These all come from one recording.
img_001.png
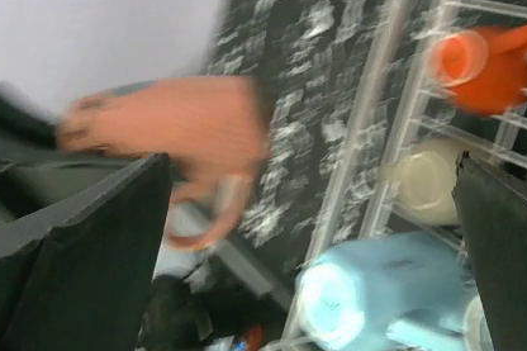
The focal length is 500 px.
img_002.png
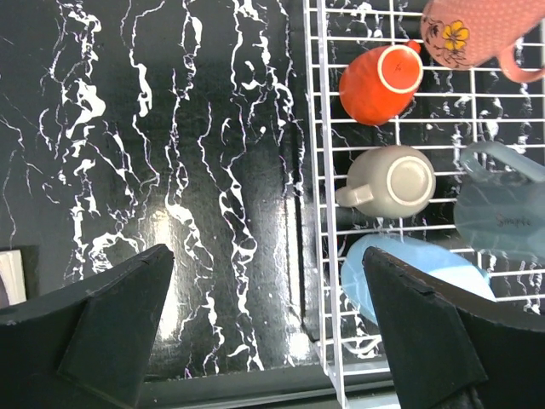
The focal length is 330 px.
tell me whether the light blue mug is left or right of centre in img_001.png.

right

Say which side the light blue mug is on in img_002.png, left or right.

right

